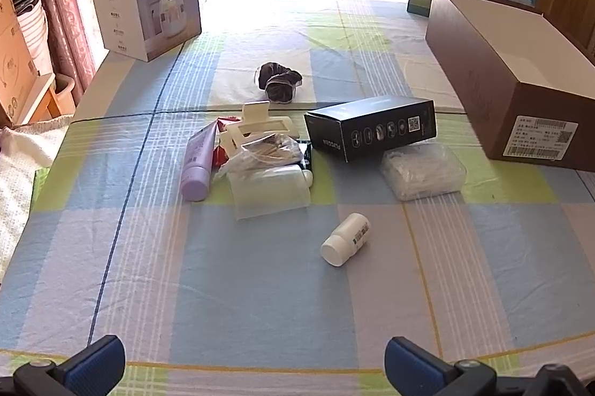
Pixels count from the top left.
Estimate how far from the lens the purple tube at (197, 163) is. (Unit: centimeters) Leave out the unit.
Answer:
39.3
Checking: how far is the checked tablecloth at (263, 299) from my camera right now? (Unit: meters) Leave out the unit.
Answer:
0.325
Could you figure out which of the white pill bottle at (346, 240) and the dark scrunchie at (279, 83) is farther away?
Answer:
dark scrunchie
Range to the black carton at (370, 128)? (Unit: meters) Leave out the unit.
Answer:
0.375
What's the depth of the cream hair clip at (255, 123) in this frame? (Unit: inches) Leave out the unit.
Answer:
16.2
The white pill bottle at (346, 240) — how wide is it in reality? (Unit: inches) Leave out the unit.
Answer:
1.1
